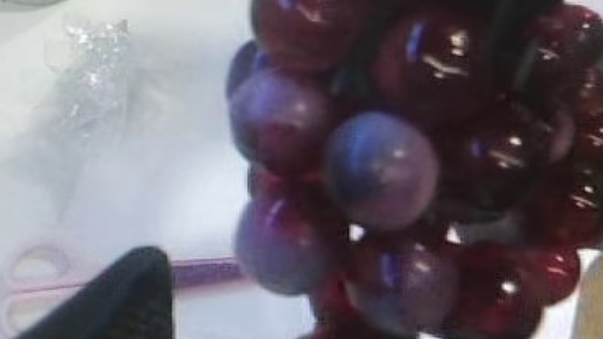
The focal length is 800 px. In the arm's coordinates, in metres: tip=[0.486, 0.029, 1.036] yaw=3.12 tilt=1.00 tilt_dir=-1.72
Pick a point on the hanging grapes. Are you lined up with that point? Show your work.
Hanging grapes: at (390, 182)
Spot straight below the gripper: (400, 309)
Error right in the image ~ -0.005 m
Error up in the image ~ 0.012 m
Image right, in the arm's axes = (cos(yaw), sin(yaw)) = (cos(3.12), sin(3.12)) = (-1.000, 0.022)
Image up, in the arm's axes = (-sin(yaw), cos(yaw)) = (-0.022, -1.000)
Move = error right * image right + error up * image up = -0.005 * (-1.000, 0.022) + 0.012 * (-0.022, -1.000) = (0.005, -0.012) m
New position = tip + move = (0.486, 0.029) + (0.005, -0.012) = (0.491, 0.017) m
Length of the move = sqrt(0.005**2 + (-0.012)**2) = 0.013 m
Lined up (within 0.02 m)? 0.013 < 0.02, so yes
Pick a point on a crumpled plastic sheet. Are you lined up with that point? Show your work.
Crumpled plastic sheet: at (97, 58)
Spot straight below the gripper: (400, 309)
Error right in the image ~ -0.119 m
Error up in the image ~ 0.239 m
Image right, in the arm's axes = (cos(yaw), sin(yaw)) = (cos(3.12), sin(3.12)) = (-1.000, 0.022)
Image up, in the arm's axes = (-sin(yaw), cos(yaw)) = (-0.022, -1.000)
Move = error right * image right + error up * image up = -0.119 * (-1.000, 0.022) + 0.239 * (-0.022, -1.000) = (0.114, -0.242) m
New position = tip + move = (0.486, 0.029) + (0.114, -0.242) = (0.600, -0.213) m
Length of the move = sqrt(0.114**2 + (-0.242)**2) = 0.268 m
Lined up (within 0.02 m)? 0.268 >= 0.02, so no
